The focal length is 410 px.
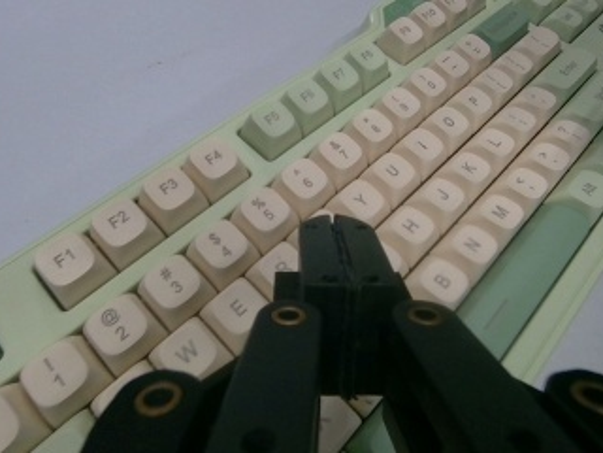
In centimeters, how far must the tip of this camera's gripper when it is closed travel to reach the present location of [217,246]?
3.6

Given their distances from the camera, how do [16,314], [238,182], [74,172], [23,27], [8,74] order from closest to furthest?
[16,314] → [238,182] → [74,172] → [8,74] → [23,27]

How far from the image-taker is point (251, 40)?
244 millimetres

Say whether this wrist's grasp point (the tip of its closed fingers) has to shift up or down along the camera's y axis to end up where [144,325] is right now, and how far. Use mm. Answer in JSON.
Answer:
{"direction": "down", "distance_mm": 20}

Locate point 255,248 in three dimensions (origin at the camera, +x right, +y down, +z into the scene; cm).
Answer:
(-1.5, 0.7, 13.4)

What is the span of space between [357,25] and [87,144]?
17.5 centimetres

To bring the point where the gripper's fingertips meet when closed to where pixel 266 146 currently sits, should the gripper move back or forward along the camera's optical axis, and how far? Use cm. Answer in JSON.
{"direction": "forward", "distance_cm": 4.0}

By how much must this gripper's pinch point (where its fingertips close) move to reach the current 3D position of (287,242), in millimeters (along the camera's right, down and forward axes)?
(-11, -2, 23)

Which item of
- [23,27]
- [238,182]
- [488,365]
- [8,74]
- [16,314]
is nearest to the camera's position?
[488,365]

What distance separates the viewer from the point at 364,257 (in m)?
0.08

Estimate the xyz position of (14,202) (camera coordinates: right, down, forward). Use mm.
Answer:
(-126, -10, 174)

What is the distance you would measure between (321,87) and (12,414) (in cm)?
15.1

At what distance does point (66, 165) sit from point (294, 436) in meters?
0.18

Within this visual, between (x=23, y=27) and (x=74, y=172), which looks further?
(x=23, y=27)

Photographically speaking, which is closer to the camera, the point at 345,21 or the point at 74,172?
the point at 74,172

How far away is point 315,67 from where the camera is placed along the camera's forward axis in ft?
0.57

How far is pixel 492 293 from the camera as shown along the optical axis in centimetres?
13.1

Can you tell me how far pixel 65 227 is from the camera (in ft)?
0.44

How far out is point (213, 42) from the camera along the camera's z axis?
0.793 ft

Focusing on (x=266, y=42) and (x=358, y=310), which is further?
(x=266, y=42)

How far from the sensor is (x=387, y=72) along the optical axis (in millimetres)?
184

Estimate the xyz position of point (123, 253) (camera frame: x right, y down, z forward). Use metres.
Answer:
(-0.056, 0.009, 0.126)

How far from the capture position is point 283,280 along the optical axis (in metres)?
0.09

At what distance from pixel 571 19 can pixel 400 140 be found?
0.13 m

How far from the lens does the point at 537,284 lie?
13.6 centimetres

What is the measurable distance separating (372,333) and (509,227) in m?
0.09

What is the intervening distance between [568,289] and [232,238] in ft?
0.37
